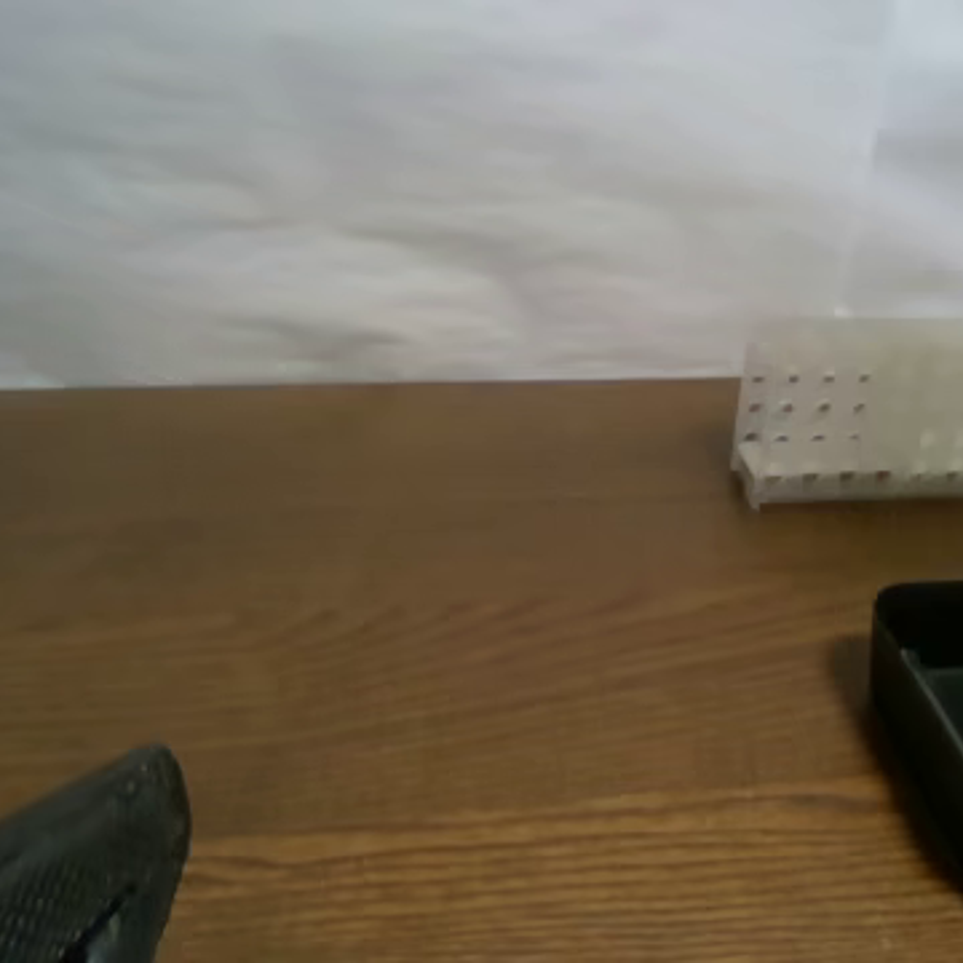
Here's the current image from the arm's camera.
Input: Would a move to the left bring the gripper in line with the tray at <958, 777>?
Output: no
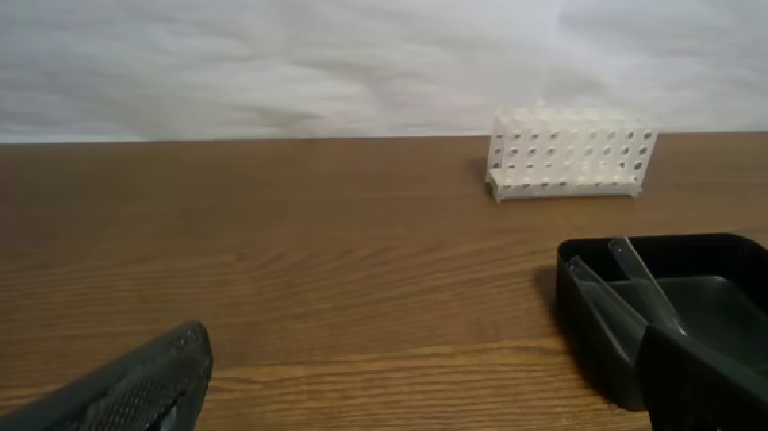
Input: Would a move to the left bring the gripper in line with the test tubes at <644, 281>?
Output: no
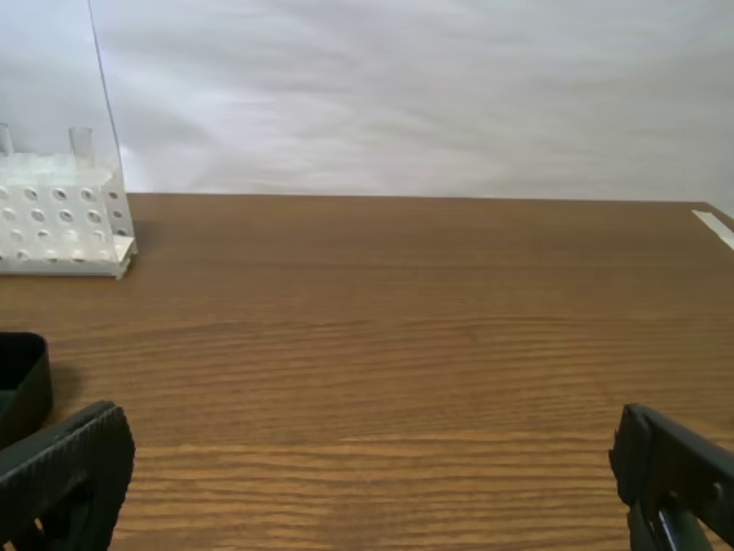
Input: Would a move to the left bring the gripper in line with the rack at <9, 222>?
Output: yes
